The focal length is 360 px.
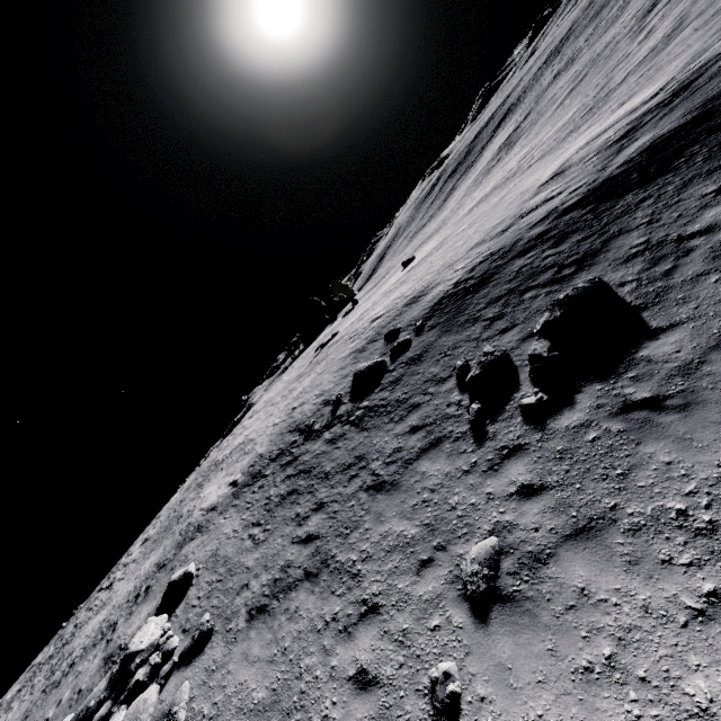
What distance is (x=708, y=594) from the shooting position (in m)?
4.05

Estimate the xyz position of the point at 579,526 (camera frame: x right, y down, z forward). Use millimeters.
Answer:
(3355, 2544, 5520)

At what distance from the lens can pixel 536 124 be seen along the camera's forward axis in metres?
39.6

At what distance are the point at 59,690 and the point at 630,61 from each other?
44787mm

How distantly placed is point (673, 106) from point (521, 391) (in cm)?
1423

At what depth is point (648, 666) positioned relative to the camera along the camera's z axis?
3.93 meters

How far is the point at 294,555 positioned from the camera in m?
9.67

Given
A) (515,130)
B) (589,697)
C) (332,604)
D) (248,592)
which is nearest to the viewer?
(589,697)

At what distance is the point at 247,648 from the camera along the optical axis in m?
8.14

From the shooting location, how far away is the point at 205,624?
31.9 ft

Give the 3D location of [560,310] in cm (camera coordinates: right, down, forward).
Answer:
(509, -128, 917)

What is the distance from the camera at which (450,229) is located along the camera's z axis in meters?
35.5

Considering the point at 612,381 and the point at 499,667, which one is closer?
the point at 499,667

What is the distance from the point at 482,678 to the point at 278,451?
13327 mm

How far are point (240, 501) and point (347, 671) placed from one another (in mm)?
10385

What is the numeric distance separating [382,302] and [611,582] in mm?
23544

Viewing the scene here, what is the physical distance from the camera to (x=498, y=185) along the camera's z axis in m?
31.7

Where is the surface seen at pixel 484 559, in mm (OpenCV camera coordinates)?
(2081, 3324, 6027)

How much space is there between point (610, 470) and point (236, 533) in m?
11.9

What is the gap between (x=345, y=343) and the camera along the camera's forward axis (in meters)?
23.8

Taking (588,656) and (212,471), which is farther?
(212,471)

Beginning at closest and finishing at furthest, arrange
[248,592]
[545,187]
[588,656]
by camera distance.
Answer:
[588,656] → [248,592] → [545,187]

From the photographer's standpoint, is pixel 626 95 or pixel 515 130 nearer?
pixel 626 95
